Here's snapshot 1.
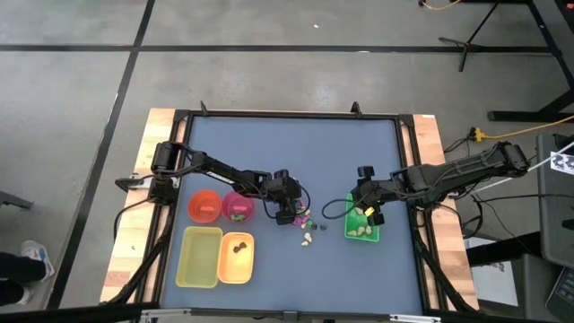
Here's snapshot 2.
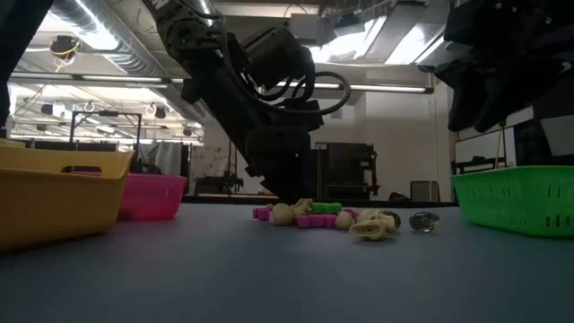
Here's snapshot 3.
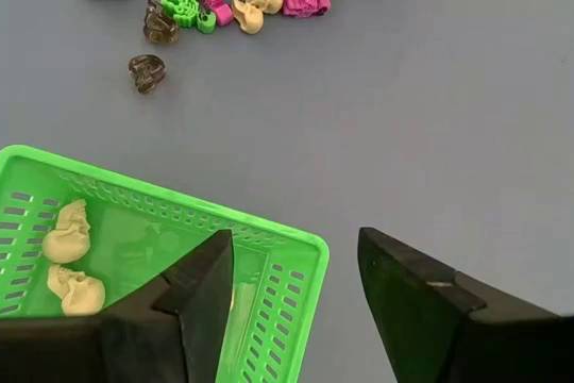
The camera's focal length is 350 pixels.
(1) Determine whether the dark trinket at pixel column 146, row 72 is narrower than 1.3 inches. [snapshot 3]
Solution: Yep.
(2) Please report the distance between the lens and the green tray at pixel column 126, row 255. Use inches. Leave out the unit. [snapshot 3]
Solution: 7.8
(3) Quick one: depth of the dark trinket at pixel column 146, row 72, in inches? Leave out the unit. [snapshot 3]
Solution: 8.0
